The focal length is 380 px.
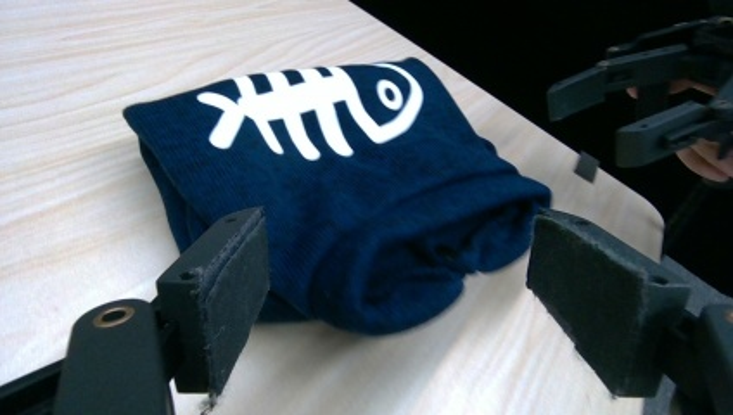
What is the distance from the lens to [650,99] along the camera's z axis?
25.0cm

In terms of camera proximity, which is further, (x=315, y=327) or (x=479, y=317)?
(x=479, y=317)

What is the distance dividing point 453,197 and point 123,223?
0.528 ft

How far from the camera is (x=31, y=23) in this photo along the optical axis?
253 mm

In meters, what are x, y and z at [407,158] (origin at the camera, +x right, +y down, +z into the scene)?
(0.023, -0.027, 0.205)

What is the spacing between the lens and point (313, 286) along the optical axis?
0.14m

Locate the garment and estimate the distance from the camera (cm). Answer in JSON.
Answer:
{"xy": [346, 192], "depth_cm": 18.3}

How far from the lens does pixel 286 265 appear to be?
146 mm

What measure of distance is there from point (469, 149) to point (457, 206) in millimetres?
61

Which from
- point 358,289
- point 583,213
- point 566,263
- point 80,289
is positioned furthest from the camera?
point 583,213

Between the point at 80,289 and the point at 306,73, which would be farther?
the point at 306,73

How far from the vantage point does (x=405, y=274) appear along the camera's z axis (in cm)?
16.4

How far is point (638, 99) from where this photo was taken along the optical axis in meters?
0.25

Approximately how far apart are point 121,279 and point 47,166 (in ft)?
0.26

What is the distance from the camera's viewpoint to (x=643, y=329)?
0.06 meters

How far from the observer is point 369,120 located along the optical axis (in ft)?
0.73

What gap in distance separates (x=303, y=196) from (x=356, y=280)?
58 mm

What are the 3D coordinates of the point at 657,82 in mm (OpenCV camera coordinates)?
(192, -82, 243)
